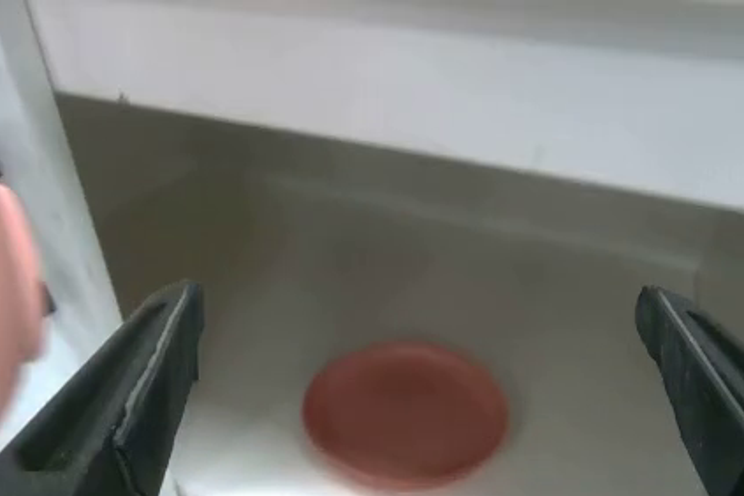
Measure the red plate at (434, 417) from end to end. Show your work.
Actual span ≈ 16.9 cm
Endpoints: (301, 417), (509, 417)
Apparent span = 509 - 301 = 208 px
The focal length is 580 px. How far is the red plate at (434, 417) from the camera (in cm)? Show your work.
Distance = focal length × actual span / apparent span = 580 × 16.9 / 208 = 47.1 cm
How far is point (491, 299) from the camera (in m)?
0.618
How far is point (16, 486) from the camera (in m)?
0.073
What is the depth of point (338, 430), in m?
0.458
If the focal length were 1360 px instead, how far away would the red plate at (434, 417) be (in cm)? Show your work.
Distance = focal length × actual span / apparent span = 1360 × 16.9 / 208 = 110.5 cm
